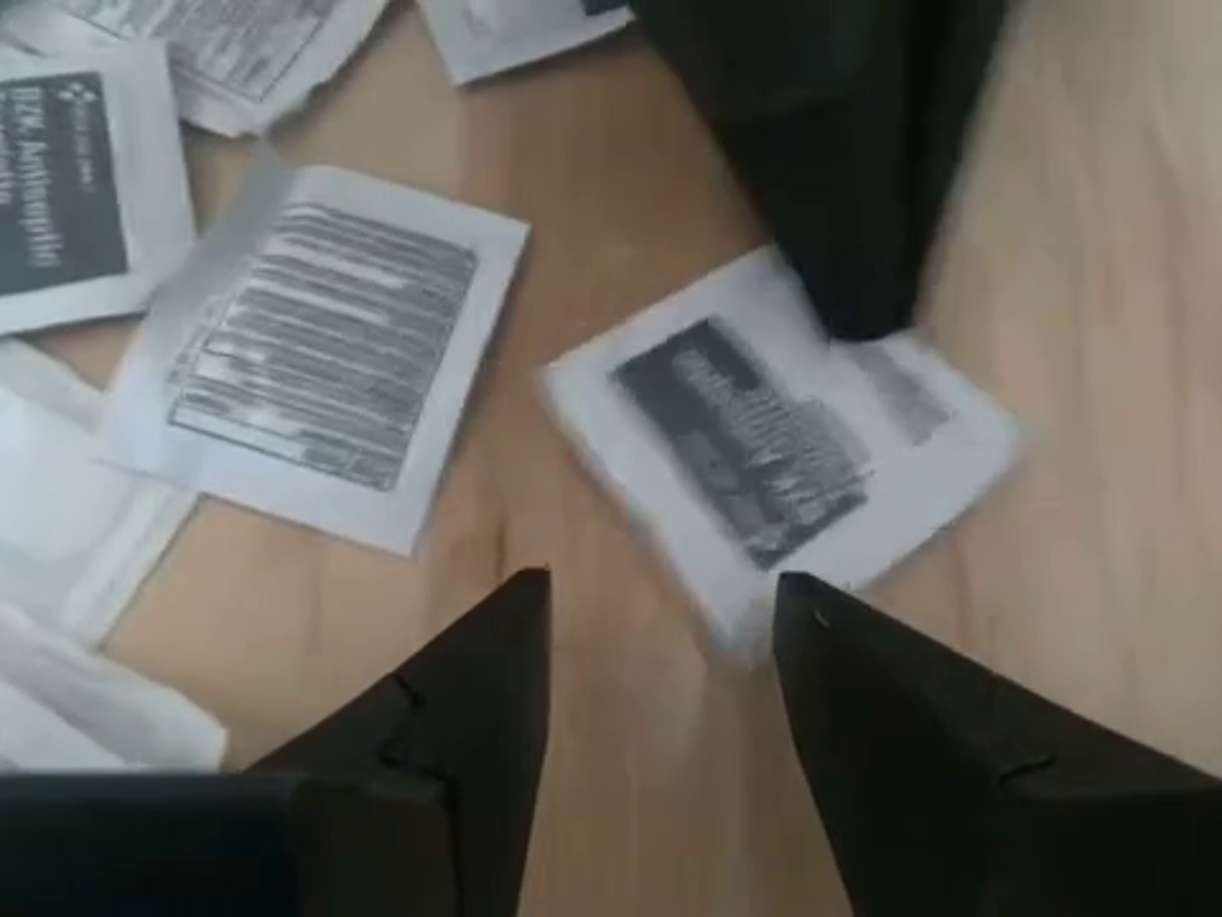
Is it left or right that the narrow white strip packet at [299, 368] needs to move in order to be horizontally centred in the image?
Right.
Is the width of the narrow white strip packet larger than 7.1 cm?
No.
